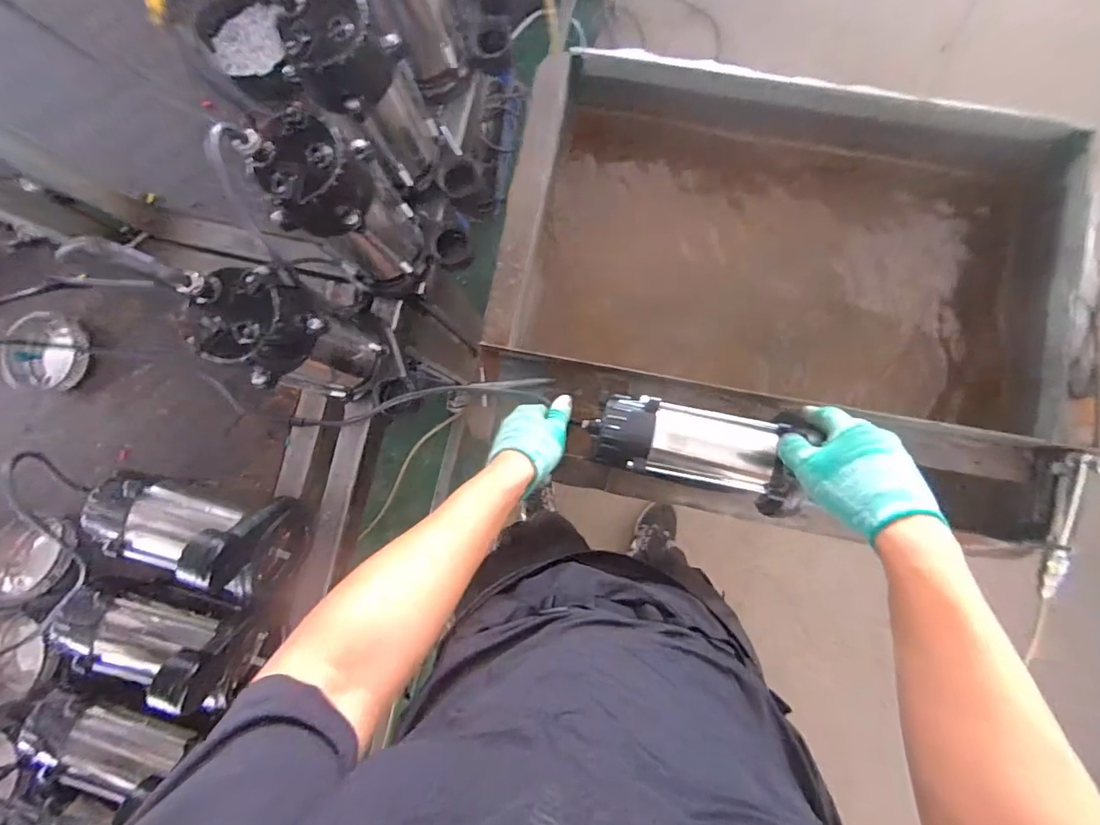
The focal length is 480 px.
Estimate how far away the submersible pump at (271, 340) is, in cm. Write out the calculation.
Endpoints: (190, 285), (370, 384)
True size ≈ 22.4 cm
Apparent size = √((370 - 190)² + (384 - 285)²) = 205 px
Depth = focal length · true size / apparent size = 480 · 22.4 / 205 = 52.4 cm
